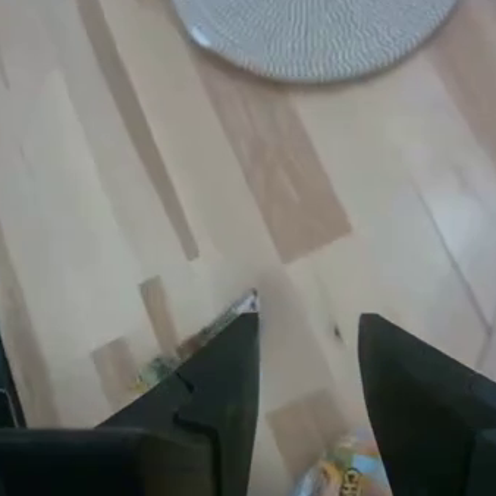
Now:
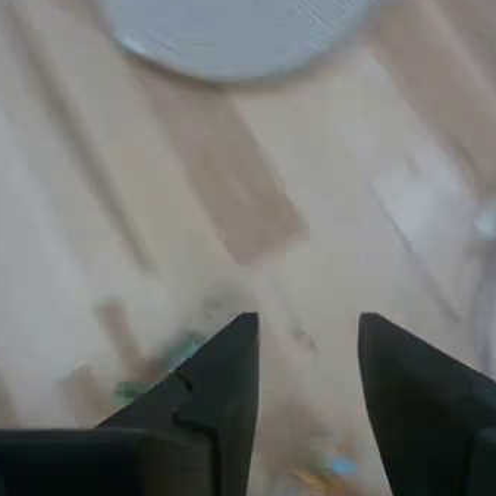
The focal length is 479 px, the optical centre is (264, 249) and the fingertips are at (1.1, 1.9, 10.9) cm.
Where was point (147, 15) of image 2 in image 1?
[217, 11]
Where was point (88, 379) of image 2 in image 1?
[125, 351]
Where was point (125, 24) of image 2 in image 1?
[193, 17]
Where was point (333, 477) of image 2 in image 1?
[356, 473]
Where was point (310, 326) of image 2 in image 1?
[344, 323]
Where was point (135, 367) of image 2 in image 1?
[171, 344]
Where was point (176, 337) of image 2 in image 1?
[215, 319]
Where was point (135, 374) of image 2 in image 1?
[170, 351]
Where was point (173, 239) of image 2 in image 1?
[221, 226]
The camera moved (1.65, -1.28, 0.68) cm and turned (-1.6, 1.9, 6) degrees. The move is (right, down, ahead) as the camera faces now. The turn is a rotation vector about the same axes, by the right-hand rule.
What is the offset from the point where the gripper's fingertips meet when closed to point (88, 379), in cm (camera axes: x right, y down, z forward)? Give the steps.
Same point in image 1: (125, 351)
Lens distortion: small
Corrected for the turn = (125, 351) rotated by (1.6, -1.9, -6) degrees = (119, 353)
Parallax in x = 119 - 88 = 31 px
Pixels from centre = 119 - 264 = -145 px
Depth = (focal length * move right - pixels from centre * move ahead) / parallax = (479 * 1.65 - (-145) * 0.68) / 31 = (790.35 - (-98.6)) / 31 = 888.95 / 31 = 28.7 cm
Right of the camera = (x - centre x) * depth / focal length = (88 - 264) * 28.7 / 479 = -10.5 cm
Down from the camera = (y - centre y) * depth / focal length = (379 - 249) * 28.7 / 479 = 7.8 cm
From the fingertips = (right, down, depth) - fingertips = (-10.5, 7.8, 28.7) - (1.1, 1.9, 10.9) = (-11.6, 5.9, 17.8) cm
Would the fingertips close on that exact spot? no
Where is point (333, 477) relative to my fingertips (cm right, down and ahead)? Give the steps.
Same point in image 1: (356, 473)
Lens distortion: small
Corrected for the turn = (356, 473) rotated by (1.6, -1.9, -6) degrees = (360, 446)
Parallax in y = 446 - 477 = -31 px
Pixels from centre = 446 - 249 = 197 px
Depth = (focal length * move down - pixels from centre * move ahead) / parallax = (479 * (-1.28) - 197 * 0.68) / (-31) = (-613.12 - 133.96) / (-31) = -747.08 / (-31) = 24.1 cm
Right of the camera = (x - centre x) * depth / focal length = (333 - 264) * 24.1 / 479 = 3.5 cm
Down from the camera = (y - centre y) * depth / focal length = (477 - 249) * 24.1 / 479 = 11.5 cm
From the fingertips = (right, down, depth) - fingertips = (3.5, 11.5, 24.1) - (1.1, 1.9, 10.9) = (2.4, 9.6, 13.2) cm
Would the fingertips close on that exact spot? no
